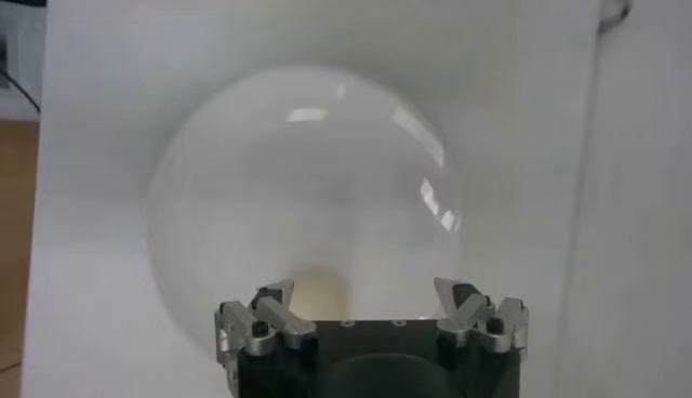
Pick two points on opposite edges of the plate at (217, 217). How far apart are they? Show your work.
Actual size ≈ 30.6 cm
Edge pixels: (151, 229), (453, 174)
Size in the image = √((453 - 151)² + (229 - 174)²) = 307 px
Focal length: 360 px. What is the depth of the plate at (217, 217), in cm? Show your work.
Depth = focal length · actual size / size in the image = 360 · 30.6 / 307 = 35.9 cm
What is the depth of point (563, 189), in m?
0.446
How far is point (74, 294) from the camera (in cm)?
31.8
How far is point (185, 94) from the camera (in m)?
0.330
